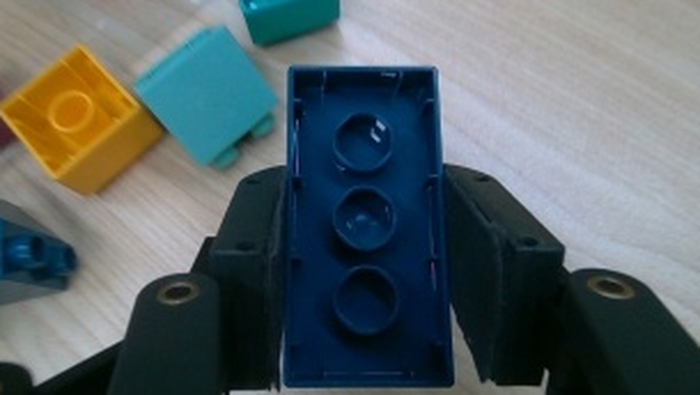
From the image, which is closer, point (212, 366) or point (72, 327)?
point (212, 366)

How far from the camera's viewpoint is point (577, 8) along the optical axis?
0.573ft

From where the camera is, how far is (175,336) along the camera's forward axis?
0.060 m

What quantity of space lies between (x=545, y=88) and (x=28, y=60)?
18.0 cm

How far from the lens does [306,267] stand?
3.83 inches

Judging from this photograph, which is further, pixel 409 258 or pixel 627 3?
pixel 627 3

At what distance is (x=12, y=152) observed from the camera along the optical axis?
0.525 feet

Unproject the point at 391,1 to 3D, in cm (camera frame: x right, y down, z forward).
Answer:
(1.5, -7.0, 17.6)

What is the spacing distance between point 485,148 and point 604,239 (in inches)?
1.72

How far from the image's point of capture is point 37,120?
14.5 cm

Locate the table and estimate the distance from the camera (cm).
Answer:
(636, 67), 16.8 cm

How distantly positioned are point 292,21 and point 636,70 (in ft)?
0.377

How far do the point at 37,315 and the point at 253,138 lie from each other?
84 mm

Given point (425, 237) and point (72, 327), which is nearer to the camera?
point (425, 237)

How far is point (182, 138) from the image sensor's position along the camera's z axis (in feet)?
0.462

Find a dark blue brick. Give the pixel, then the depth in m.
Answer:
(363, 228), 0.101 m

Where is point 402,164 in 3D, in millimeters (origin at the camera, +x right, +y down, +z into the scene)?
(11, -7, 107)

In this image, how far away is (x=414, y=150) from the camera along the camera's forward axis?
0.108m

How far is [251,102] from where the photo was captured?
0.146 m
